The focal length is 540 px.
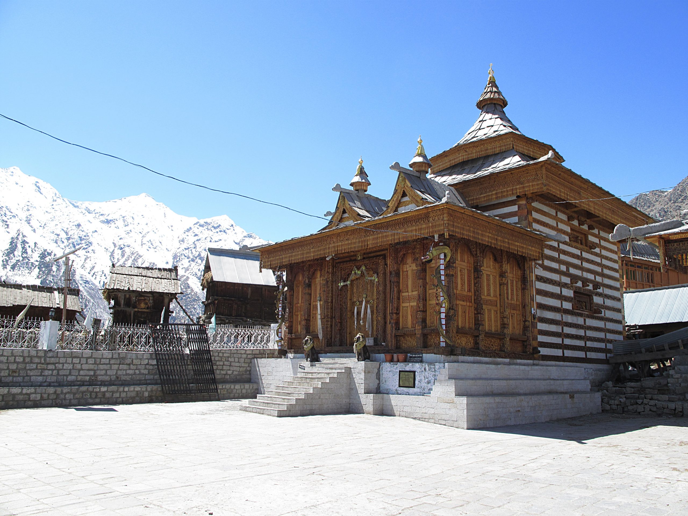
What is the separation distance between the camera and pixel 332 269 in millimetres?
18469

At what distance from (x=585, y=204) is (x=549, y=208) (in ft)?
5.32

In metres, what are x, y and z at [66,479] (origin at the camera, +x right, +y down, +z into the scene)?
(-3.38, 2.70, 6.55)

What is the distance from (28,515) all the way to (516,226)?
45.6ft

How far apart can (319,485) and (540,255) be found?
492 inches

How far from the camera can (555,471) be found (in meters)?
7.90

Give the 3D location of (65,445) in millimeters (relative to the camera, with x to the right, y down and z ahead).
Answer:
(-4620, 3124, 8930)

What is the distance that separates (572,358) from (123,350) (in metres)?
15.2

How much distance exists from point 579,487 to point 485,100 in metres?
19.0

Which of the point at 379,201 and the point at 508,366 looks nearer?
the point at 508,366

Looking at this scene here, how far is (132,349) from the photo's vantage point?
17781mm

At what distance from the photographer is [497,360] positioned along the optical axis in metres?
15.4

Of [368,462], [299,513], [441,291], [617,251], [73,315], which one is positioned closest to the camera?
[299,513]

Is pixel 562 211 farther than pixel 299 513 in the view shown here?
Yes

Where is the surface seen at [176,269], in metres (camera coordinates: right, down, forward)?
(-12.20, 0.87, 39.19)

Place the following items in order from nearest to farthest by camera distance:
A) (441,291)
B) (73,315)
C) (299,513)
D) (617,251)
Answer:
(299,513), (441,291), (617,251), (73,315)

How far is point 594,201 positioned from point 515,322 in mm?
6401

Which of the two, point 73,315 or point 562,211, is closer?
point 562,211

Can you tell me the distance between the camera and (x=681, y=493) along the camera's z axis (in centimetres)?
678

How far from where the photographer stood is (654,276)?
4703 centimetres

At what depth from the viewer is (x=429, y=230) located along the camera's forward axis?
1462cm

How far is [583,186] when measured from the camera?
754 inches

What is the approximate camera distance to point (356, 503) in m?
5.82
